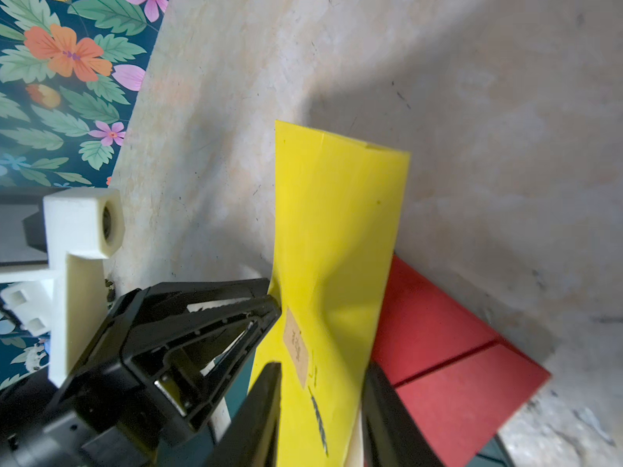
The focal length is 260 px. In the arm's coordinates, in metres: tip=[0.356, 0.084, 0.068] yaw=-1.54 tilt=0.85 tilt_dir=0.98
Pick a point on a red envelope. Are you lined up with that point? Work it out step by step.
Red envelope: at (445, 343)
Where the gripper would land if lowered straight down: (388, 330)
Gap right in the image ≈ 0.029 m
Gap up in the image ≈ 0.004 m
Image right, in the arm's axes = (cos(yaw), sin(yaw)) = (cos(-1.54), sin(-1.54)) = (0.031, -1.000)
Image up, in the arm's axes = (-sin(yaw), cos(yaw)) = (1.000, 0.031)
Move = gap right × image right + gap up × image up = 0.029 × (0.031, -1.000) + 0.004 × (1.000, 0.031) = (0.005, -0.029) m
Goal = tip + move = (0.356, 0.084) + (0.005, -0.029) = (0.361, 0.055) m
Length of the move = √(0.005² + (-0.029)²) = 0.029 m
Lined up (within 0.02 m)? 0.029 ≥ 0.02, so no
